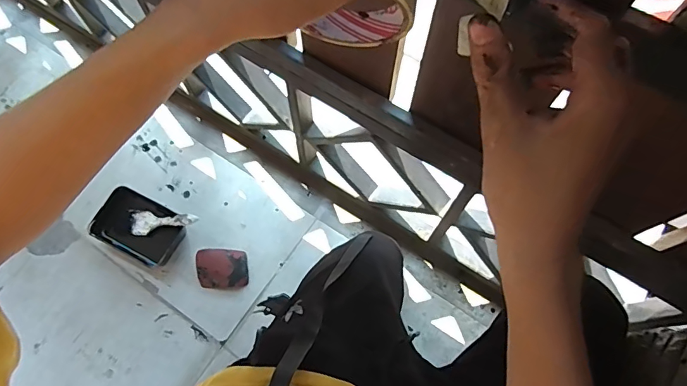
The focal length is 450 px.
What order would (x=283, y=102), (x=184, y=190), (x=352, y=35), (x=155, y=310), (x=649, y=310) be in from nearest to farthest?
(x=352, y=35), (x=649, y=310), (x=283, y=102), (x=155, y=310), (x=184, y=190)

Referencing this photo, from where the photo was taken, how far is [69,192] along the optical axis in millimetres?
298

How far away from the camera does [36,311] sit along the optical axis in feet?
2.924

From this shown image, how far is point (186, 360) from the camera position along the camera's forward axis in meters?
0.845

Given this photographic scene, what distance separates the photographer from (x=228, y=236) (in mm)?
935

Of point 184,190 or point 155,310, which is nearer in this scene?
point 155,310

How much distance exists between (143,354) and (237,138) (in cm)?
48.6

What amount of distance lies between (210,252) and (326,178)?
279 mm

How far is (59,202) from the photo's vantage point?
29.9 cm

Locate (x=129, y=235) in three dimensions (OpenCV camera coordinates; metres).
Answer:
(-0.436, 0.087, 0.911)

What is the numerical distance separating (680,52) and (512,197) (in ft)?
0.602

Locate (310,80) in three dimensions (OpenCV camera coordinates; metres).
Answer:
(-0.045, -0.154, 0.606)

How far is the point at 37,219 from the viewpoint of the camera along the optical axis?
29.9cm

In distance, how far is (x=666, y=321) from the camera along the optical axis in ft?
1.875

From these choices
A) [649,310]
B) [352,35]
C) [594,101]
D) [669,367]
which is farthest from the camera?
[649,310]

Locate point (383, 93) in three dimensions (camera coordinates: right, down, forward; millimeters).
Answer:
(51, -128, 573)

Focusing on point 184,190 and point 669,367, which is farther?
point 184,190

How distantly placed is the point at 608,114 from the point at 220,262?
78.6 centimetres

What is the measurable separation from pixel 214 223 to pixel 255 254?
0.114 m

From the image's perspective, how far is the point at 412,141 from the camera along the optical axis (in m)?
0.599

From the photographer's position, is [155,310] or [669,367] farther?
[155,310]

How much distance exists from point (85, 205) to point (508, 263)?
3.124 ft

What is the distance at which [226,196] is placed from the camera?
0.964 meters
